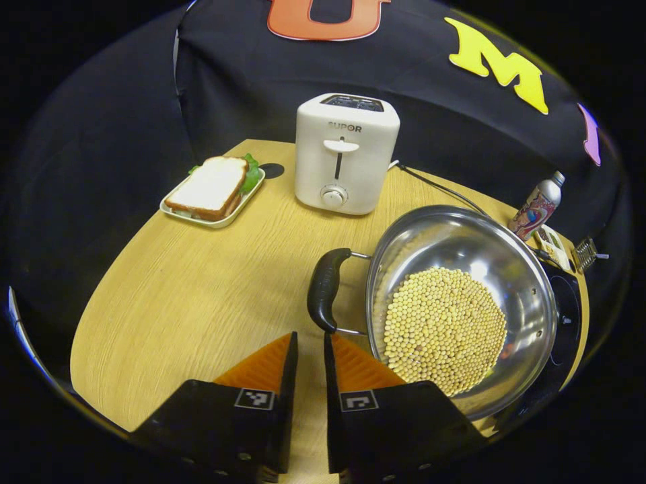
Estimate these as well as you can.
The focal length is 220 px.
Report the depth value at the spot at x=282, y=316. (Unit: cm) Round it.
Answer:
20 cm
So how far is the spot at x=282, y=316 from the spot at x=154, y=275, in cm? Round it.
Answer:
18 cm
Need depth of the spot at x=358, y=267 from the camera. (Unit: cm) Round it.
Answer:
25 cm
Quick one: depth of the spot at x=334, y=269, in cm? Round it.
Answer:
15 cm
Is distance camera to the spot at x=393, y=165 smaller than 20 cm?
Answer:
no
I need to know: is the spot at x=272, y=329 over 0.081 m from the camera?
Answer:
yes
